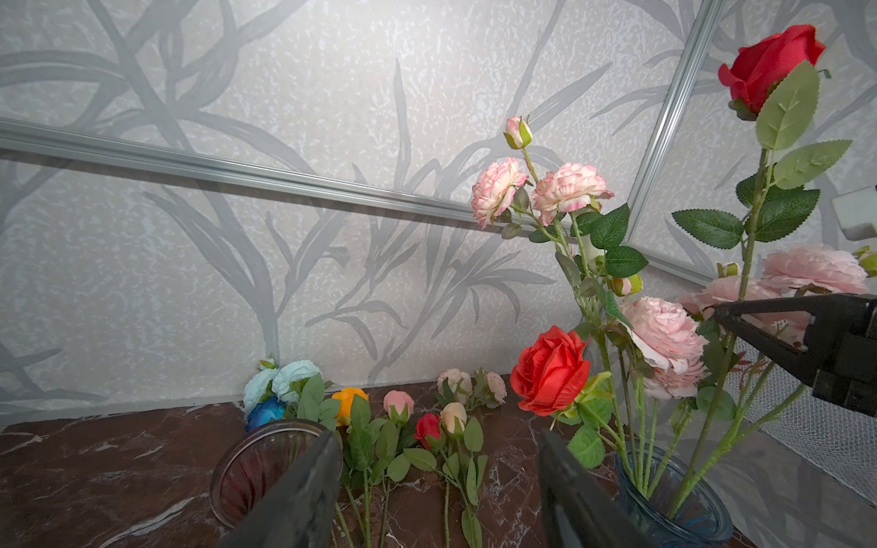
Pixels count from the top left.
In standard pixel coordinates, does the dark vase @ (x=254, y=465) have a larger x-coordinate than the red rose @ (x=549, y=375)? no
If the dark vase tows the red rose @ (x=549, y=375) behind it, which way is the pair heading in the image, left or right? left
